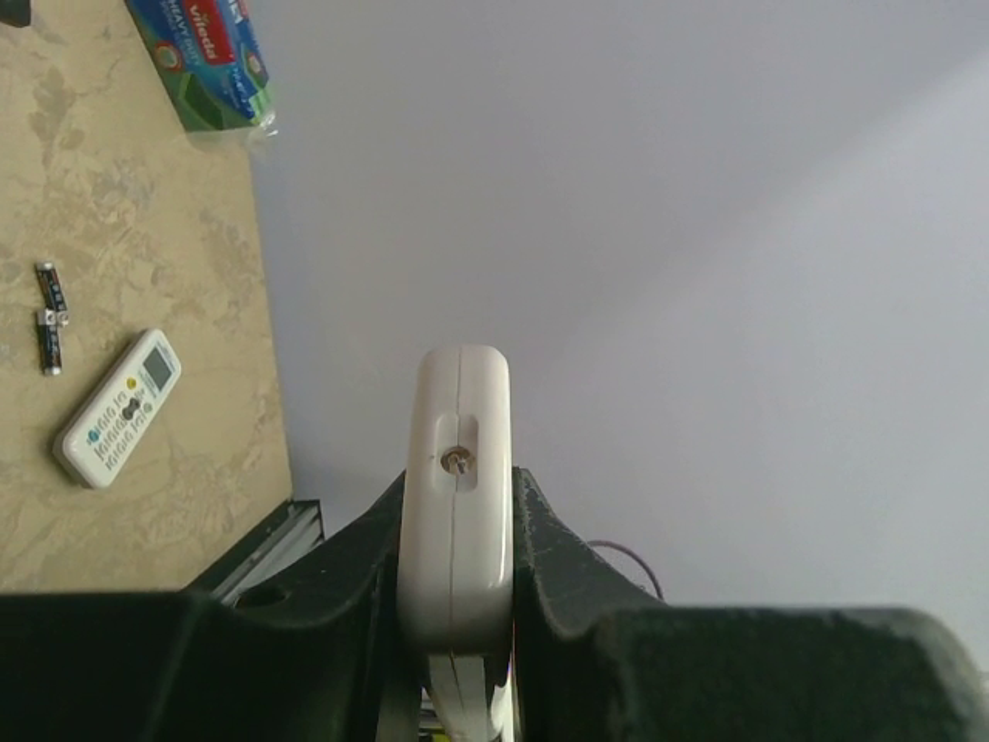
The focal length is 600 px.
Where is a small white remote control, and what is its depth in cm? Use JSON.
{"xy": [95, 447], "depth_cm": 40.3}
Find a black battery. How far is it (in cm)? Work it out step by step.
Pixel: (47, 271)
Edge pixels: (43, 261), (62, 325)
Apparent size = sqrt((62 - 43)^2 + (325 - 261)^2) = 67 px
Real size: about 4.2 cm
Distance = focal length * real size / apparent size = 600 * 4.2 / 67 = 37.6 cm
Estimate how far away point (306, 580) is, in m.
0.08
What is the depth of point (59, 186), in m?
0.41
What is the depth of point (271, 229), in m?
0.75
